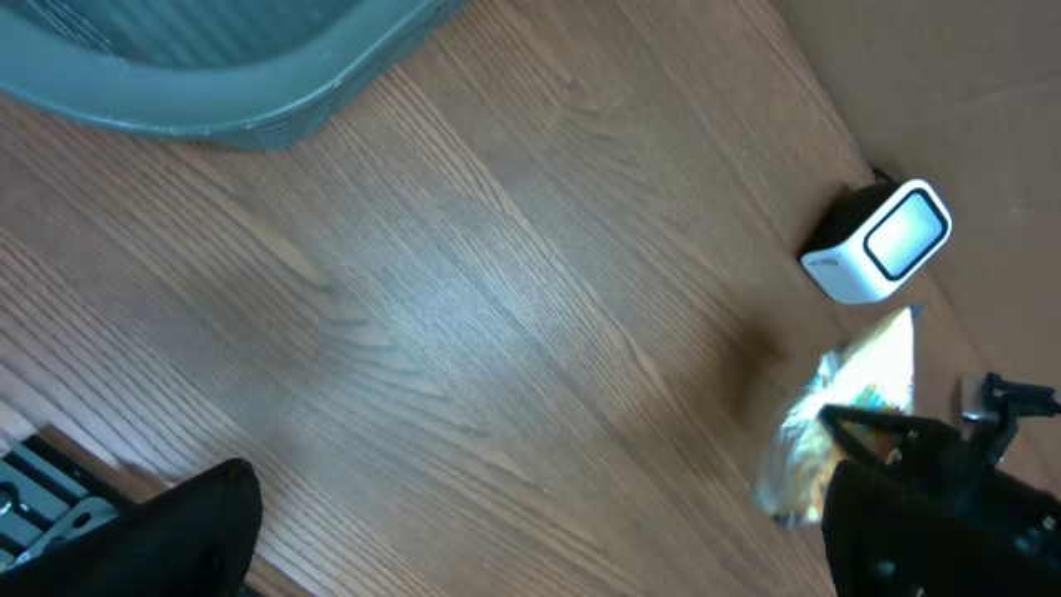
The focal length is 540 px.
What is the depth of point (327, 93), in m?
0.165
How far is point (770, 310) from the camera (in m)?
0.591
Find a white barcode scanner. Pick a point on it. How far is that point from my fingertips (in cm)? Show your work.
Where the fingertips would meet: pixel (527, 491), depth ≈ 9.5 cm
White barcode scanner: pixel (882, 231), depth ≈ 54.9 cm
Ahead = object depth - fingertip depth = 54.9 - 9.5 = 45.4 cm
Right of the fingertips ≈ 36.1 cm
Down from the fingertips ≈ -10.5 cm
Total distance = √(ahead² + right² + down²) = √(45.4² + 36.1² + (-10.5)²) = 58.9 cm
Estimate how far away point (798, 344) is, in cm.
60.8
